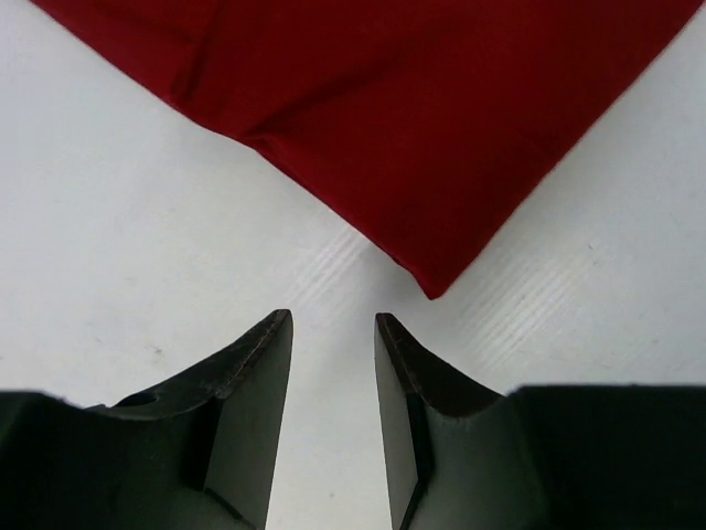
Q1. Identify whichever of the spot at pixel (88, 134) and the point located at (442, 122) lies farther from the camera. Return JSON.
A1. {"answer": "spot at pixel (88, 134)"}

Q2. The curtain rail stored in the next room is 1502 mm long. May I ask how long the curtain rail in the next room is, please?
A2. 1502 mm

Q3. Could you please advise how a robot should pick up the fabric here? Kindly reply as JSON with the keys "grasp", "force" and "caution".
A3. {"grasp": "pinch the fabric near its pointed corner", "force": "gentle but firm", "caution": "lift slowly so that it doesn't slip or snag"}

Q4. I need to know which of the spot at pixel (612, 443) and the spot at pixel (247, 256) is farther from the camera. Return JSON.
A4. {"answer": "spot at pixel (247, 256)"}

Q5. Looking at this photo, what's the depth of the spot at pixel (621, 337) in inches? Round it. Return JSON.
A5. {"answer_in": 9}

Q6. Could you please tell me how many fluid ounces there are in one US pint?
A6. 16 US fluid ounces

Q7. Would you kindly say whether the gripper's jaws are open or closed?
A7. The gripper's jaws are open, with a gap between them.

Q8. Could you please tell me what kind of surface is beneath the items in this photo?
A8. A plain, whitish flat surface

